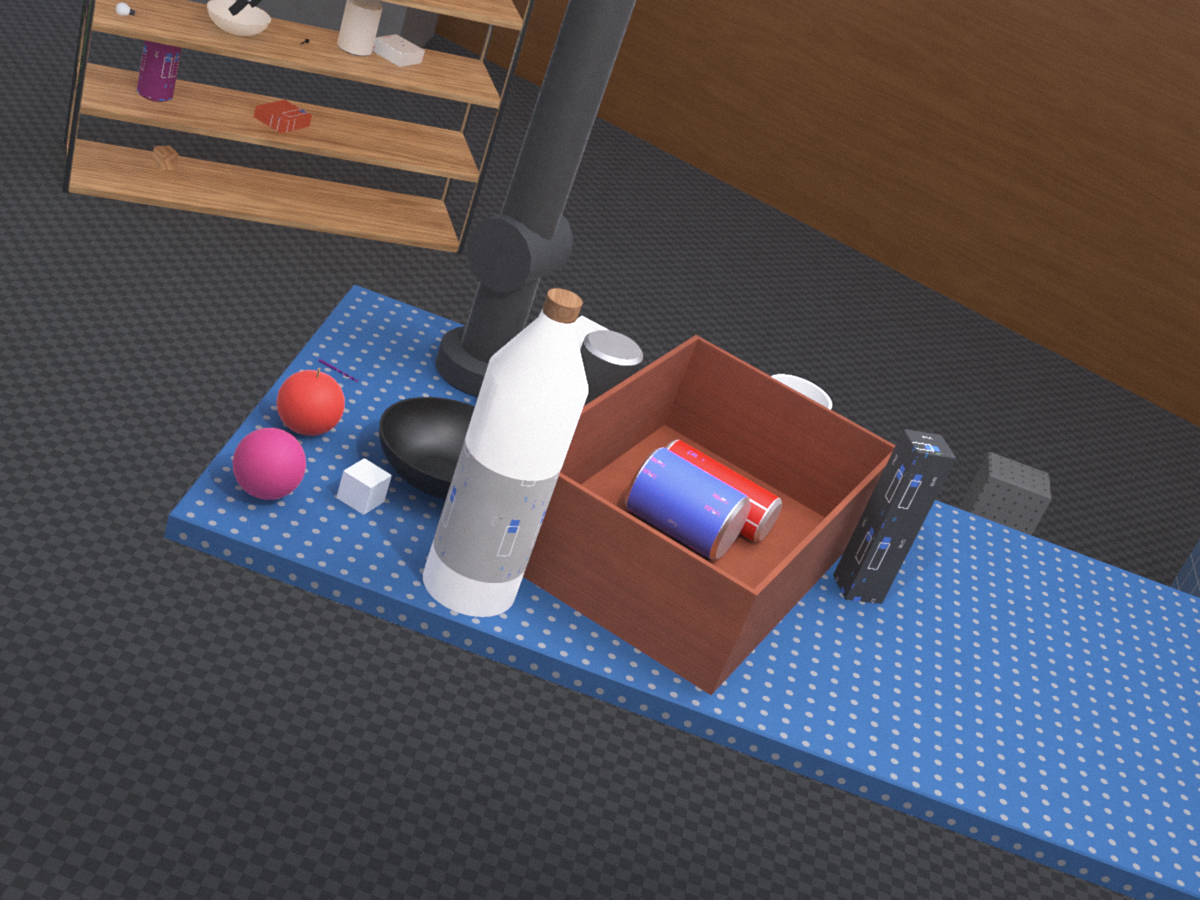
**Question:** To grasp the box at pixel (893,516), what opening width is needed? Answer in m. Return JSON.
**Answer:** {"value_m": 0.06}

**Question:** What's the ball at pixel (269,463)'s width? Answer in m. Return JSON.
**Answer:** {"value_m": 0.06}

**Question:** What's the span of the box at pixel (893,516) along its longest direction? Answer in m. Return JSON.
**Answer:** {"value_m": 0.20}

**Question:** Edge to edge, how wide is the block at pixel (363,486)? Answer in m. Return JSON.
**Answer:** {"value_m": 0.05}

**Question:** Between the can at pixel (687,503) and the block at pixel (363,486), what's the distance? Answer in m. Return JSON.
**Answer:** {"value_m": 0.32}

